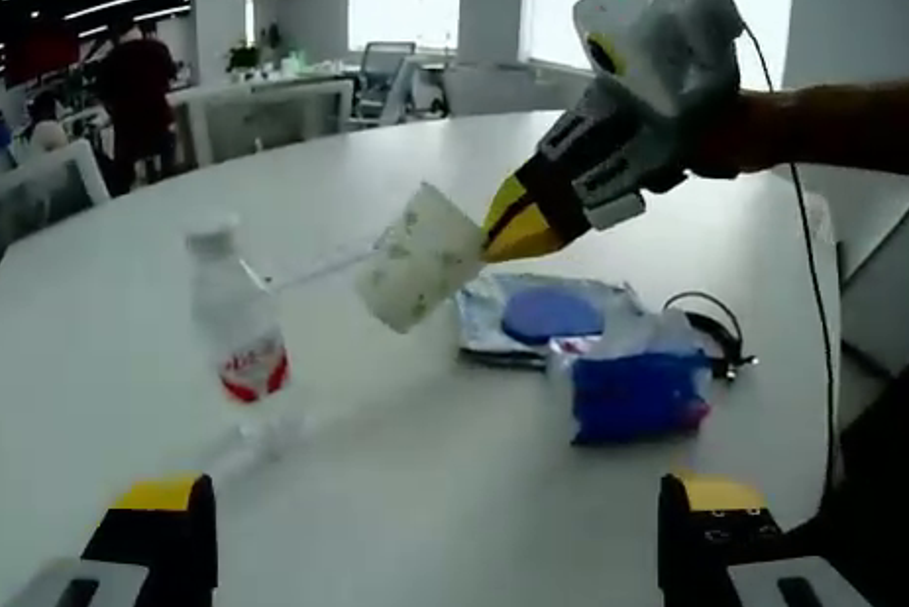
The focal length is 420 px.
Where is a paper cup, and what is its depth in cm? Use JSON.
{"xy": [427, 256], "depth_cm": 26.2}
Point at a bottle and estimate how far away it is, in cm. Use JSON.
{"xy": [234, 305], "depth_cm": 21.3}
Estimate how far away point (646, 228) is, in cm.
58.3
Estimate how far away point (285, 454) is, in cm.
28.2
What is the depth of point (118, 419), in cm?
28.3
